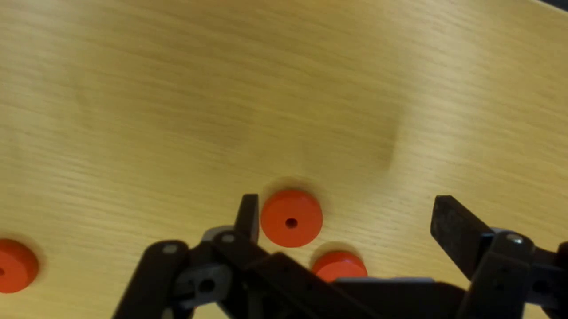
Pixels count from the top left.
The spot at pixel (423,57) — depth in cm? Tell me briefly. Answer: Somewhere near 16.5 cm.
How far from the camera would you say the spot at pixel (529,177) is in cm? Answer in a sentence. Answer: It's 19.1 cm away.
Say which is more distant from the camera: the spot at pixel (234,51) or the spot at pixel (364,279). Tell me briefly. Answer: Farther: the spot at pixel (234,51)
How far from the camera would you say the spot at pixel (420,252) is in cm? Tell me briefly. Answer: Close to 21.3 cm.
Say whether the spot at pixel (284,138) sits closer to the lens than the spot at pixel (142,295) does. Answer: no
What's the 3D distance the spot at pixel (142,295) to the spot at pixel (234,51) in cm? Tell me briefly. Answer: ~12.0 cm
